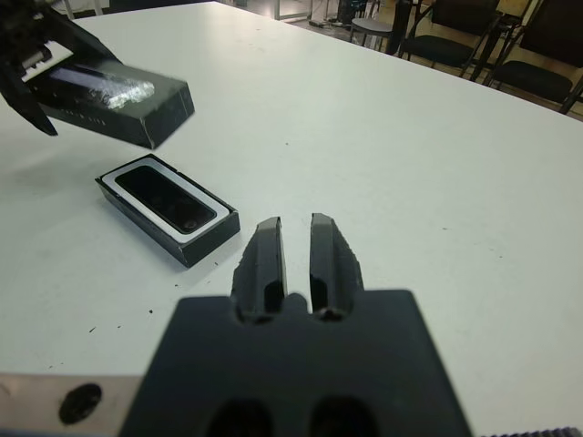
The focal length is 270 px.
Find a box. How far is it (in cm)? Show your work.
Pixel: (107, 97)
Edges: (37, 76), (185, 120)
Apparent size = sqrt((185 - 37)^2 + (120 - 76)^2) = 154 px
Physical size ≈ 12.1 cm
Depth = focal length * physical size / apparent size = 270 * 12.1 / 154 = 21.2 cm
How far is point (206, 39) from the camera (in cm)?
53.4
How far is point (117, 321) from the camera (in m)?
0.16
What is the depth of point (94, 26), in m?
0.55
